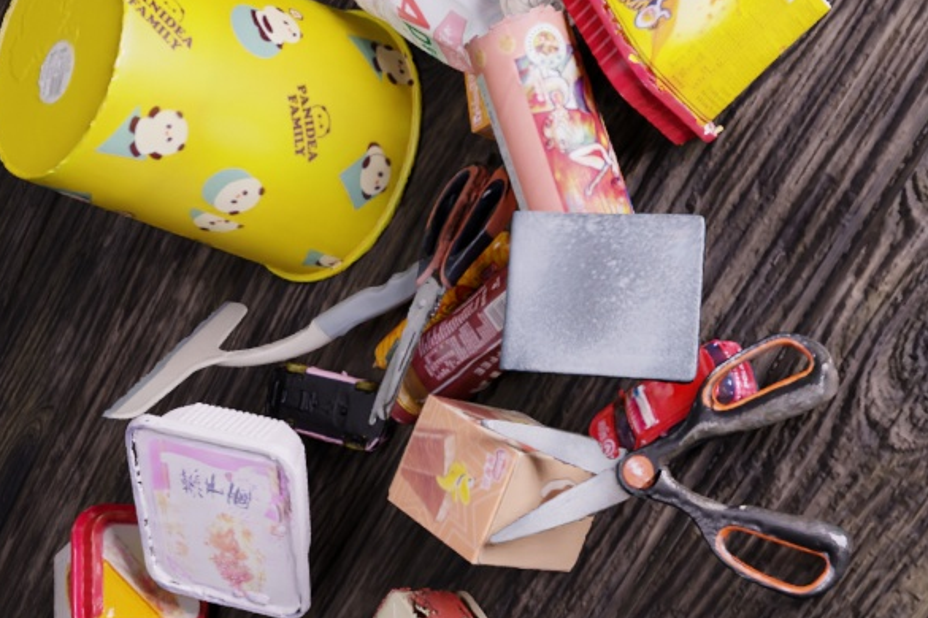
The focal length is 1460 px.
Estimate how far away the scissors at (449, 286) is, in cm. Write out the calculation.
Edge pixels: (499, 164), (399, 419)
Actual size across the line of sight ~ 18.9 cm
Apparent size = sqrt((499 - 399)**2 + (419 - 164)**2) = 274 px
Depth = focal length * actual size / apparent size = 1460 * 18.9 / 274 = 100.7 cm
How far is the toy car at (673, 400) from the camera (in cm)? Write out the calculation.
Edge pixels: (592, 438), (745, 364)
Actual size across the line of sight ~ 10.4 cm
Apparent size = sqrt((745 - 592)**2 + (438 - 364)**2) = 170 px
Depth = focal length * actual size / apparent size = 1460 * 10.4 / 170 = 89.3 cm
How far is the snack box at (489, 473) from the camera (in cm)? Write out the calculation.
Edge pixels: (403, 449), (592, 525)
Actual size across the line of sight ~ 13.1 cm
Apparent size = sqrt((592 - 403)**2 + (525 - 449)**2) = 204 px
Depth = focal length * actual size / apparent size = 1460 * 13.1 / 204 = 93.8 cm
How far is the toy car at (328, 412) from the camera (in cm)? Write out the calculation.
Edge pixels: (268, 392), (389, 424)
Actual size across the line of sight ~ 9.6 cm
Apparent size = sqrt((389 - 268)**2 + (424 - 392)**2) = 125 px
Depth = focal length * actual size / apparent size = 1460 * 9.6 / 125 = 112.1 cm
